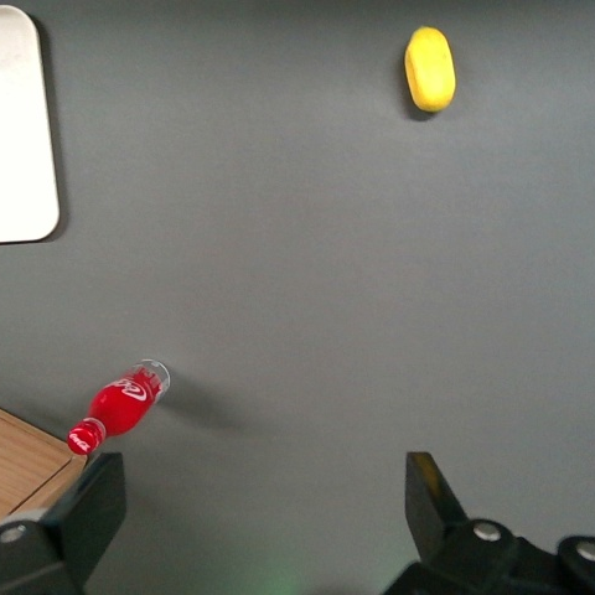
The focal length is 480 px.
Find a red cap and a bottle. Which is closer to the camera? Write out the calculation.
Red cap: at (87, 434), depth ~ 44.0 cm
Bottle: at (119, 405), depth ~ 49.1 cm
Depths: 44.0 < 49.1
Closer: red cap
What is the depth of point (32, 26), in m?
0.544
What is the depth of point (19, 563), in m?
0.085
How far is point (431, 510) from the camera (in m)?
0.108
